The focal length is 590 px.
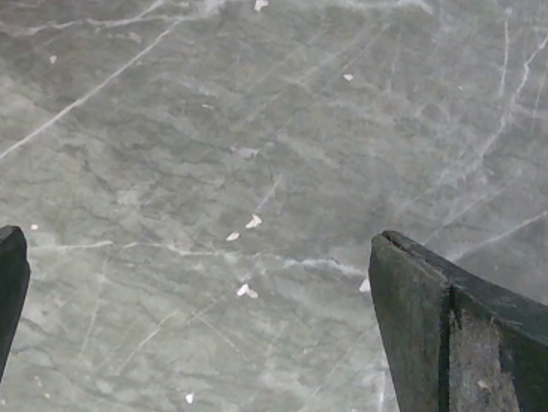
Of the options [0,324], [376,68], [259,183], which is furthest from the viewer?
[376,68]

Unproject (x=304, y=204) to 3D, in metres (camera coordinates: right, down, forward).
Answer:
(0.018, -0.001, 0.365)

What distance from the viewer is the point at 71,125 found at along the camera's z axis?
13.94 inches

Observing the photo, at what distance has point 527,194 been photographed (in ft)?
1.27

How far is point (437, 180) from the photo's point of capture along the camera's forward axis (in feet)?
1.25

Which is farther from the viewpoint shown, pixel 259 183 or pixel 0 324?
pixel 259 183

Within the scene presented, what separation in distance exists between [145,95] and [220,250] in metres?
0.11

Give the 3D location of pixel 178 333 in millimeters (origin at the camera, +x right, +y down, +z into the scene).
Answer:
(-55, 73, 340)

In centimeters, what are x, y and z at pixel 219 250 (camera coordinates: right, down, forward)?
(-3.3, 2.6, 35.3)

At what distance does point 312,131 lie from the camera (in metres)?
0.38

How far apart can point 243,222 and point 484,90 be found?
184mm

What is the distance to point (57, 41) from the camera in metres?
0.36

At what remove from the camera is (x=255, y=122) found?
371mm

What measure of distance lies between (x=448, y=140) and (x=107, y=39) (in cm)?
23.0

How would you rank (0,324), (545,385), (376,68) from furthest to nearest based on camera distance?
(376,68) → (0,324) → (545,385)

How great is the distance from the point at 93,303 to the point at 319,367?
0.14m

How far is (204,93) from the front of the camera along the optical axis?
37.0 cm

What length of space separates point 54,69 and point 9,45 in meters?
0.03

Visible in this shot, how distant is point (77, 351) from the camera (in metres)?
0.33

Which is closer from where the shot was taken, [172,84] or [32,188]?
[32,188]

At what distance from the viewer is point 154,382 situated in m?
0.33

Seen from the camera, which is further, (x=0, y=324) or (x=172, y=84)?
(x=172, y=84)

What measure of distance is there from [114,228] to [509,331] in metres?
0.29
